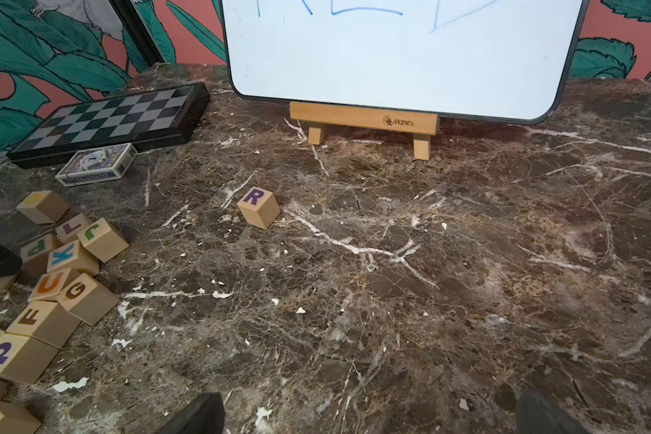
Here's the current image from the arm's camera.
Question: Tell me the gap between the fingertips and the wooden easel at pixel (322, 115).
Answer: About 35.0cm

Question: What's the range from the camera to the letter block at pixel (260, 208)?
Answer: About 32.5cm

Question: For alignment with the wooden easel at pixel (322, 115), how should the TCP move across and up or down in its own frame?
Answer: Left by 5.7cm; up by 4.6cm

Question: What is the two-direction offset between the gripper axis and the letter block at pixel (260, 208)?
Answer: Left by 11.6cm; down by 3.2cm

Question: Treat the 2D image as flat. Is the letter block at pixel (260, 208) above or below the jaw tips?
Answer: Above

